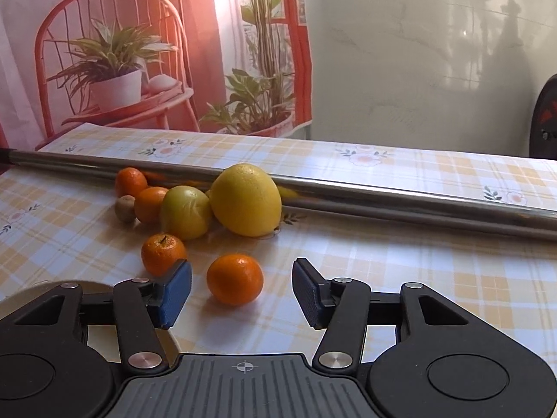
- width of the large yellow citrus: 5.4 centimetres.
- the metal pole observed depth: 25.3 centimetres.
